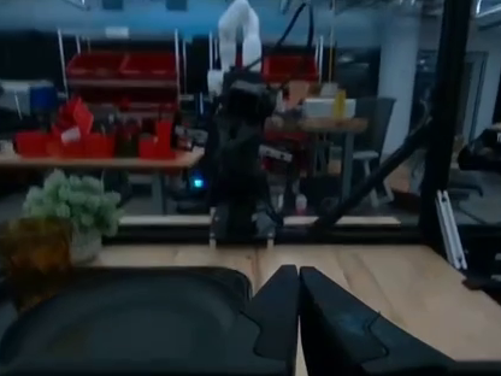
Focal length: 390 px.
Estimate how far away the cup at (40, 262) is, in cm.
51.2
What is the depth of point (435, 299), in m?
0.54
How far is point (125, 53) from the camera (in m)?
3.87
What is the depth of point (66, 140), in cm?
205.2
